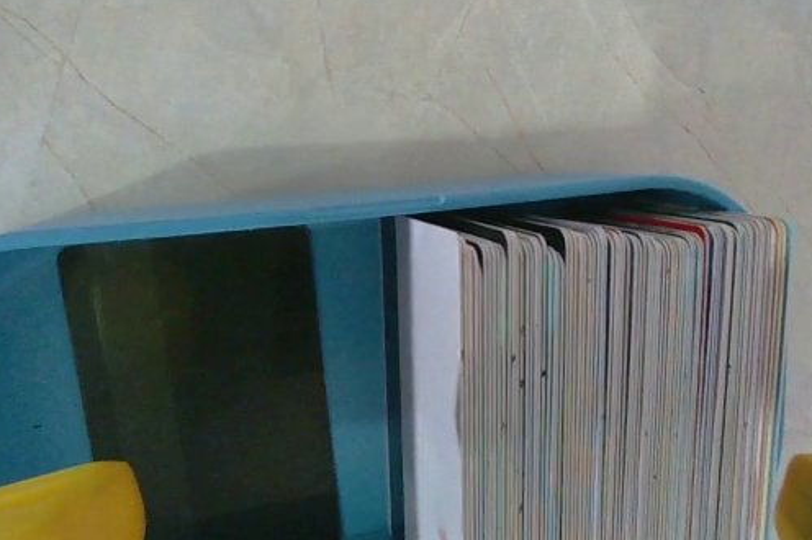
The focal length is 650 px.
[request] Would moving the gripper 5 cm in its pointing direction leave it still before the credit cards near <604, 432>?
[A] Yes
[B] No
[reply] B
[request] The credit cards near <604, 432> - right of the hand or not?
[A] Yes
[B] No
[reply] A
